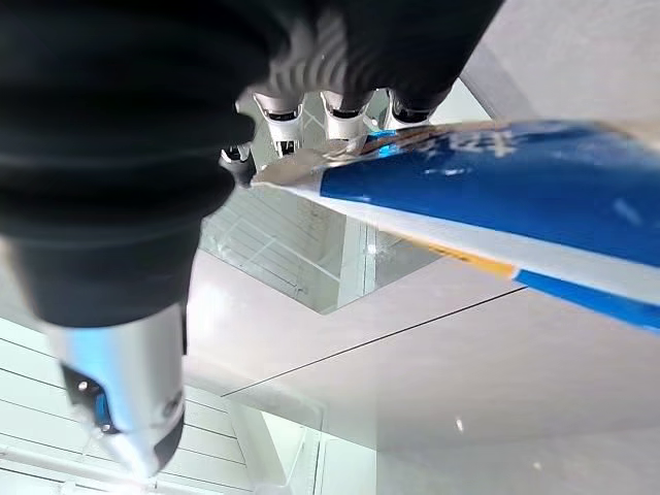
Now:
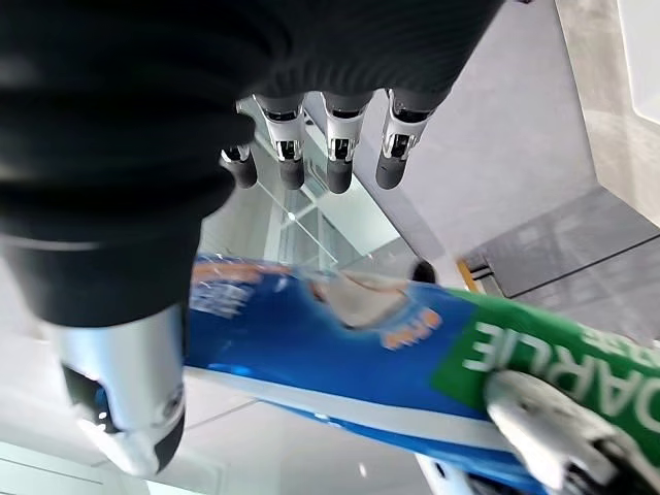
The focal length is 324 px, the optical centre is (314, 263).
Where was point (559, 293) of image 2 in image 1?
out of view
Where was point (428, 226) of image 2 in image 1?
hidden
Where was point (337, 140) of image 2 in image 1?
on the gripper
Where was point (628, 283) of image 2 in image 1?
out of view
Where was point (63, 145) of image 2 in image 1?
on the gripper
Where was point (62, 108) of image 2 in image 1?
on the gripper
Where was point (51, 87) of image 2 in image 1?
on the gripper
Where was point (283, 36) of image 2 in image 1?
on the gripper
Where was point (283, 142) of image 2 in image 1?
on the gripper
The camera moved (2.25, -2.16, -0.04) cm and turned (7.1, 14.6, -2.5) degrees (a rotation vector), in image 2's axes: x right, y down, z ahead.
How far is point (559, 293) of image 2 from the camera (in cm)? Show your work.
In image 1: out of view, so can't triangulate
Depth ≈ 71.2 cm
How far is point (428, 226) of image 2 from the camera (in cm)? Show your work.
In image 1: hidden, so can't triangulate
Depth ≈ 61.6 cm
